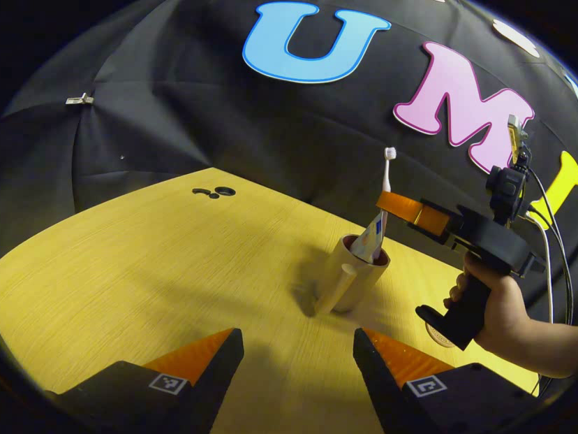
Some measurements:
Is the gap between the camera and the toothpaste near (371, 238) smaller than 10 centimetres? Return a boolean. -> false
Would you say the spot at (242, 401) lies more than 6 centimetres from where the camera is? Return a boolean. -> true
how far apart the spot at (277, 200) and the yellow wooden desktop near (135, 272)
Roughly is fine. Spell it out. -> forty centimetres
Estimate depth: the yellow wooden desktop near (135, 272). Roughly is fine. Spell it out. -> twenty-three centimetres
